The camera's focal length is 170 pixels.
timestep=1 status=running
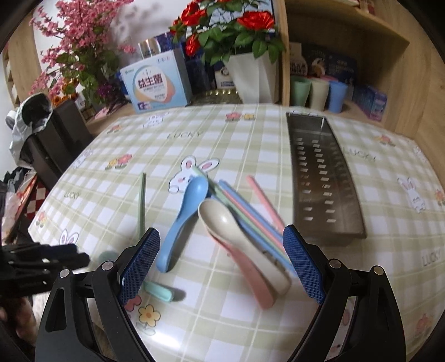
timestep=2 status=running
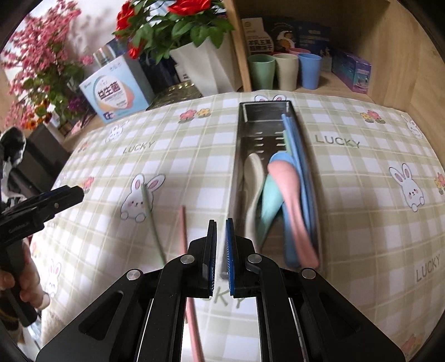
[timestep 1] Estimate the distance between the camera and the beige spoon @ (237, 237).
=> approximately 19.4 centimeters
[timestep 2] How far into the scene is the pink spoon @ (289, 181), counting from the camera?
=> approximately 18.2 centimeters
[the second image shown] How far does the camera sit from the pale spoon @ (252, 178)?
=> approximately 22.2 centimeters
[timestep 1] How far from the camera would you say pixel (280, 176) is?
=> approximately 27.0 centimeters
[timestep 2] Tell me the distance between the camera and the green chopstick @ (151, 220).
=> approximately 23.6 centimeters
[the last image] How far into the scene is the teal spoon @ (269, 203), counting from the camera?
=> approximately 19.1 centimeters
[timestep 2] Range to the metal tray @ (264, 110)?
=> approximately 29.2 centimeters
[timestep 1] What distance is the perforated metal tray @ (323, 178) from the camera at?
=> approximately 25.1 centimeters
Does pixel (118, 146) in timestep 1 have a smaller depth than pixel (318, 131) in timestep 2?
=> no
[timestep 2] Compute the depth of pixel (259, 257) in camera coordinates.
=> approximately 7.9 centimeters
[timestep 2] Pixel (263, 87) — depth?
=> approximately 39.3 centimeters
